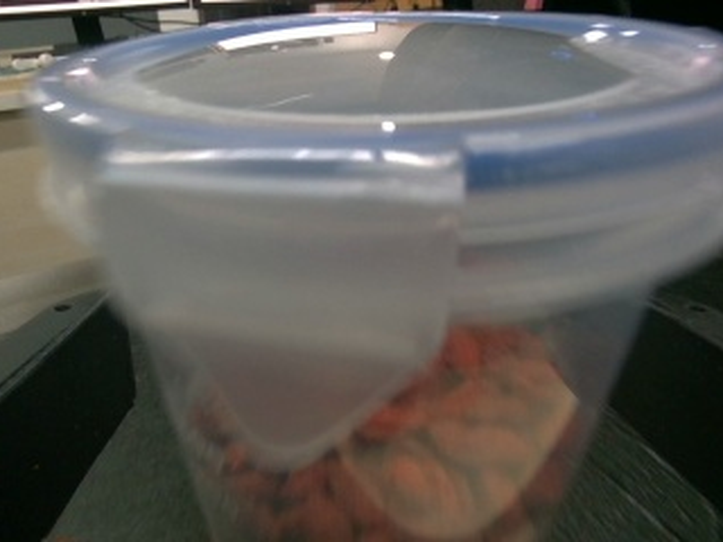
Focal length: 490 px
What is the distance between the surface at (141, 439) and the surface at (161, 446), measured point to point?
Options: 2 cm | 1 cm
2 cm
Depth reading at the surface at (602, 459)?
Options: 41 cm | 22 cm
41 cm
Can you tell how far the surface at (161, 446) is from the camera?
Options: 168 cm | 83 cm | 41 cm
41 cm
